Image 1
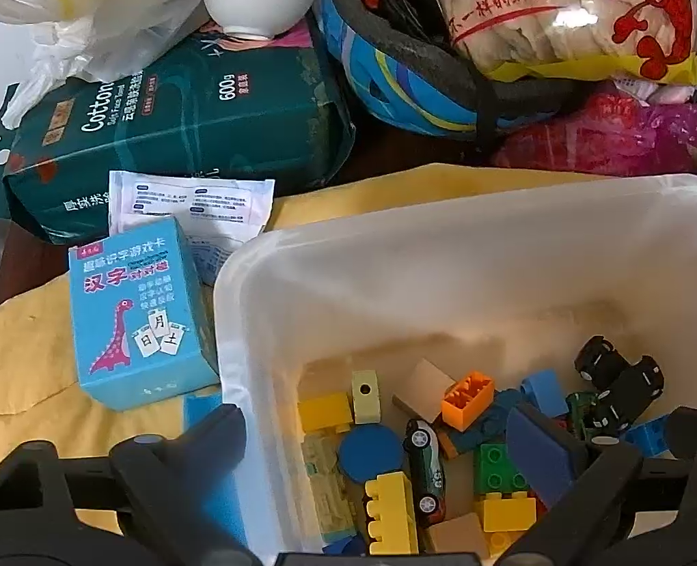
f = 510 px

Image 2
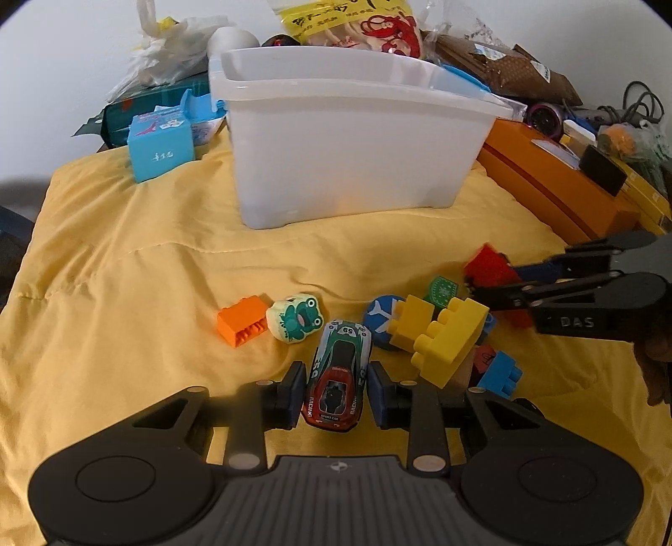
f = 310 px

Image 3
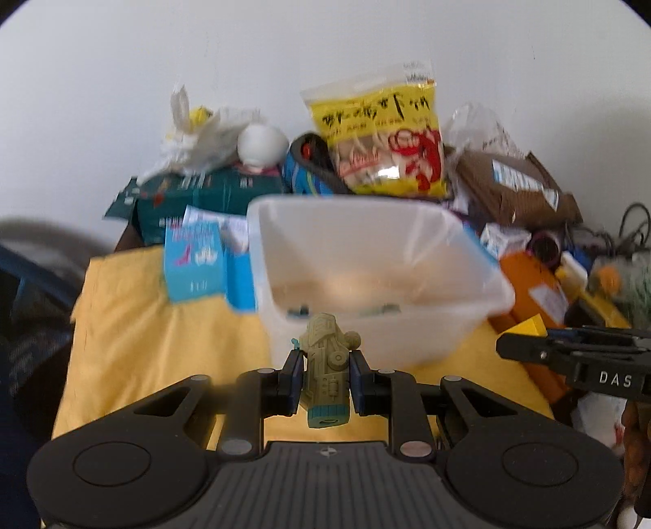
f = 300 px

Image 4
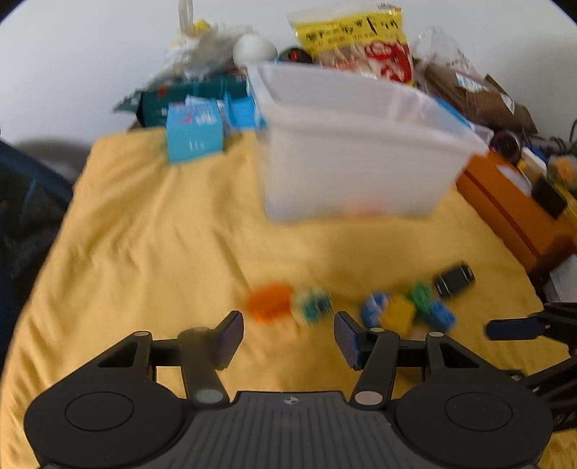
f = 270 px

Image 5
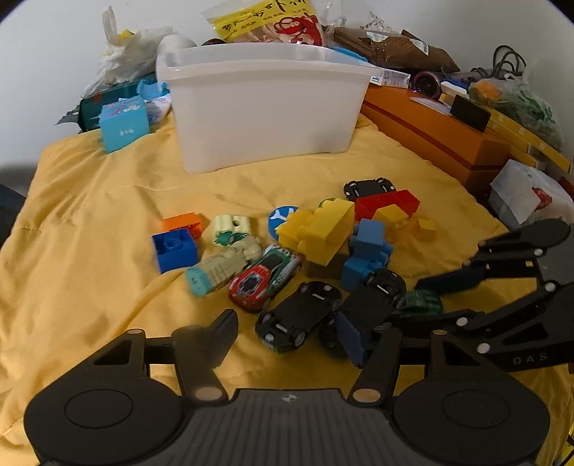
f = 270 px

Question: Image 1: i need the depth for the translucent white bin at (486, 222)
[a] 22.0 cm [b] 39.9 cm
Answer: [a] 22.0 cm

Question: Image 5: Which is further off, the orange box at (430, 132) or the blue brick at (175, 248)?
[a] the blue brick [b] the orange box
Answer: [b] the orange box

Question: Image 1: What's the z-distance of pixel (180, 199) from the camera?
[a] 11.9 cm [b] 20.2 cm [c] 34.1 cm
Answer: [c] 34.1 cm

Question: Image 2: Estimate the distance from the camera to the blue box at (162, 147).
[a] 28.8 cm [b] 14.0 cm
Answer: [a] 28.8 cm

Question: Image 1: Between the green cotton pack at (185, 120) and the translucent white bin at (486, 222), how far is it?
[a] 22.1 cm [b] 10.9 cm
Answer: [a] 22.1 cm

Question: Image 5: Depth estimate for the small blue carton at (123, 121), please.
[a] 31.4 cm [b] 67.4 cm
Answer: [a] 31.4 cm

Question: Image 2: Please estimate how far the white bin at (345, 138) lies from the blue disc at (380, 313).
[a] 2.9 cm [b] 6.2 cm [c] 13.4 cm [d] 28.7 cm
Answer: [c] 13.4 cm

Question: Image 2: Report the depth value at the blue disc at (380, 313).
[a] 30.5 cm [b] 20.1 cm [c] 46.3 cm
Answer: [b] 20.1 cm

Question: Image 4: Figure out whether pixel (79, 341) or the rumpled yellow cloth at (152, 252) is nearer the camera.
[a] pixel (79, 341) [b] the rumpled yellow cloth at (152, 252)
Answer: [a] pixel (79, 341)

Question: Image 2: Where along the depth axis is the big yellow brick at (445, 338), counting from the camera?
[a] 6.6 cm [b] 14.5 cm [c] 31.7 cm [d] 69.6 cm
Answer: [b] 14.5 cm

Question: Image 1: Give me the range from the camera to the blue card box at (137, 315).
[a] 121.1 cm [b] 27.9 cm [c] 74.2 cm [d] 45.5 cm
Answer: [b] 27.9 cm

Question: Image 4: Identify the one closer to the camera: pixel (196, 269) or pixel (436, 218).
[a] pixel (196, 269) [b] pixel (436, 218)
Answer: [a] pixel (196, 269)

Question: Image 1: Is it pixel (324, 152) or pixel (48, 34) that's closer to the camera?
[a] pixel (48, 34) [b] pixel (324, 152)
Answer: [a] pixel (48, 34)

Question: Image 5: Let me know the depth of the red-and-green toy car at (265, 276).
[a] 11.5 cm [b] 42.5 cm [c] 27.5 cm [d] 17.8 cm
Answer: [d] 17.8 cm

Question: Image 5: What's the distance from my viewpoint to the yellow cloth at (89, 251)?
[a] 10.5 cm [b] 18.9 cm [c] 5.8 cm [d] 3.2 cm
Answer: [b] 18.9 cm

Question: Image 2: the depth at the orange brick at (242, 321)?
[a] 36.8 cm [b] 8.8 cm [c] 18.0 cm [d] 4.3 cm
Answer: [c] 18.0 cm

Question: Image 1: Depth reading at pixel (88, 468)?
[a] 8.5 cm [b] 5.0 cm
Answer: [a] 8.5 cm

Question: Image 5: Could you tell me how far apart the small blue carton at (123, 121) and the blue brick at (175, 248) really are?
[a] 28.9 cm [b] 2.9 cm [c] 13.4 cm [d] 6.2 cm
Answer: [a] 28.9 cm

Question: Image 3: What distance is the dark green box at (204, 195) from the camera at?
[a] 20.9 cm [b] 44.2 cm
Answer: [b] 44.2 cm

